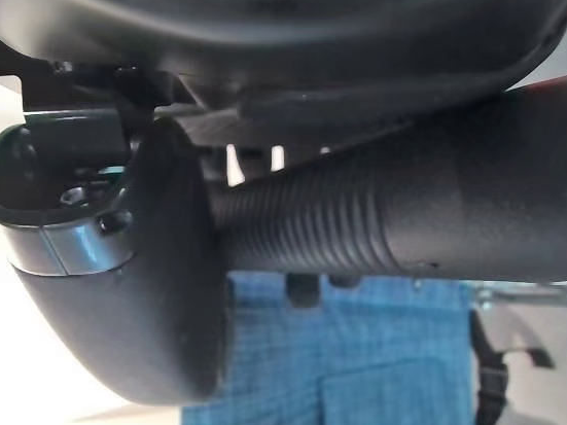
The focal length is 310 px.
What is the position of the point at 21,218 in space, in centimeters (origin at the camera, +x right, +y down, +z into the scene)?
(-5.1, 0.1, 5.9)

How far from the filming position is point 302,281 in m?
0.133

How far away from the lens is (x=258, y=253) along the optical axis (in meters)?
0.093

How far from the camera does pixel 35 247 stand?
0.061 m

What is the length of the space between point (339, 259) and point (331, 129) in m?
0.035

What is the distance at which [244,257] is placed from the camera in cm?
9.7

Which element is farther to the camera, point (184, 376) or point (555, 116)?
point (184, 376)

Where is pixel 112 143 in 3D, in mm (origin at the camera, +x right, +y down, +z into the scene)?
(-35, -14, 63)

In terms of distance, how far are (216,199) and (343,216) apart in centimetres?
4.2

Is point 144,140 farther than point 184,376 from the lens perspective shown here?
No

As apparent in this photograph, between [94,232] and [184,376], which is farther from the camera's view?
[184,376]

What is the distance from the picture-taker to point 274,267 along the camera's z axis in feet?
0.321

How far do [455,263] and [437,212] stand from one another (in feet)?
0.051

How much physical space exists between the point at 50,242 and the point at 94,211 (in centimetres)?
1.2

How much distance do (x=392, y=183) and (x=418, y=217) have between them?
1.0 cm

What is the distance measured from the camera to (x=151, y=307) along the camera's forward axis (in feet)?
0.241

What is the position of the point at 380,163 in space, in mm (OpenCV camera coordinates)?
(24, -12, 80)

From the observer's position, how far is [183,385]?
0.097 meters

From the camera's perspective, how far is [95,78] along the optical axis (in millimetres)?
60

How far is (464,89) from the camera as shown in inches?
2.69
